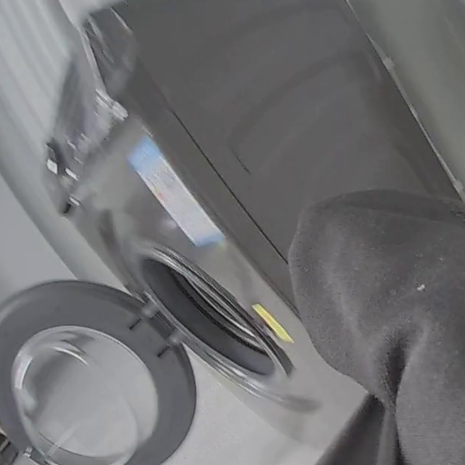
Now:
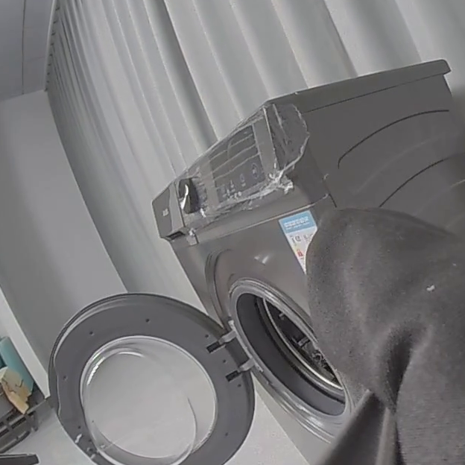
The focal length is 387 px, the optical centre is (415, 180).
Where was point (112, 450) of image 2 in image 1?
[59, 454]
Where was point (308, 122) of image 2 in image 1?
[134, 30]
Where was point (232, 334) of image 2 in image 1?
[152, 306]
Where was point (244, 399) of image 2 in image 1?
[181, 375]
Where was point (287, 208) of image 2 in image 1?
[131, 141]
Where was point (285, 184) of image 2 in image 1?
[117, 110]
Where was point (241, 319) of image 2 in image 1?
[152, 287]
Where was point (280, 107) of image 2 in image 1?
[99, 18]
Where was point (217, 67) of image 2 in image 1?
hidden
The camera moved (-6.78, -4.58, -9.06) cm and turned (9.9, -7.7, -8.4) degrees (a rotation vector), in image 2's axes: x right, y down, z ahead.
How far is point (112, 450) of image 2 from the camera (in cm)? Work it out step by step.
Match in image 1: (59, 454)
Lens distortion: too large to triangulate
Depth ≈ 58.2 cm
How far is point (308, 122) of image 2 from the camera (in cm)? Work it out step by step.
Match in image 1: (134, 30)
Lens distortion: too large to triangulate
Depth ≈ 44.1 cm
